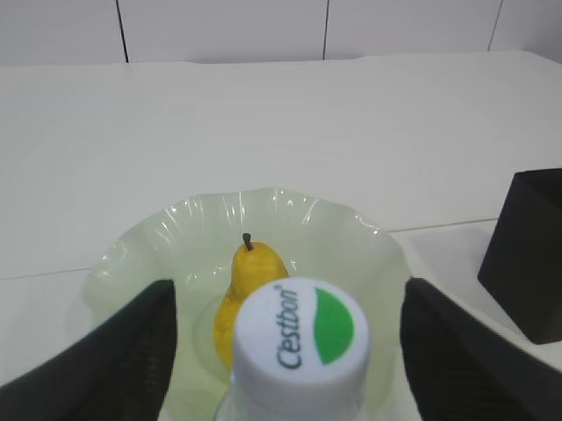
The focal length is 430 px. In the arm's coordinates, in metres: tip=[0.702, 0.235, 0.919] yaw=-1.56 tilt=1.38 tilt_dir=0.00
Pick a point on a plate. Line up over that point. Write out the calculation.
Plate: at (322, 239)
Going straight down, the gripper lands: below the image
Gap right in the image ≈ 0.039 m
Gap up in the image ≈ 0.200 m
Image right, in the arm's axes = (cos(yaw), sin(yaw)) = (cos(-1.56), sin(-1.56)) = (0.011, -1.000)
Image up, in the arm's axes = (-sin(yaw), cos(yaw)) = (1.000, 0.011)
Move = gap right · image right + gap up · image up = 0.039 · (0.011, -1.000) + 0.200 · (1.000, 0.011) = (0.200, -0.037) m
Goal = tip + move = (0.702, 0.235) + (0.200, -0.037) = (0.902, 0.198) m
Distance to move = √(0.200² + (-0.037)²) = 0.203 m
Lined up before moving (within 0.02 m)? 0.203 ≥ 0.02, so no
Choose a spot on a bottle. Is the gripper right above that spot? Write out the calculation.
Bottle: at (303, 341)
Going straight down, the gripper lands: below the image
Gap right in the image ≈ 0.002 m
Gap up in the image ≈ -0.024 m, after correcting for the viewing angle (in raw pixels, the point is above the landing spot)
Image right, in the arm's axes = (cos(yaw), sin(yaw)) = (cos(-1.56), sin(-1.56)) = (0.011, -1.000)
Image up, in the arm's axes = (-sin(yaw), cos(yaw)) = (1.000, 0.011)
Move = gap right · image right + gap up · image up = 0.002 · (0.011, -1.000) + (-0.024) · (1.000, 0.011) = (-0.024, -0.002) m
Goal = tip + move = (0.702, 0.235) + (-0.024, -0.002) = (0.678, 0.233) m
Distance to move = √((-0.024)² + (-0.002)²) = 0.024 m
Lined up (within 0.02 m)? 0.024 ≥ 0.02, so no
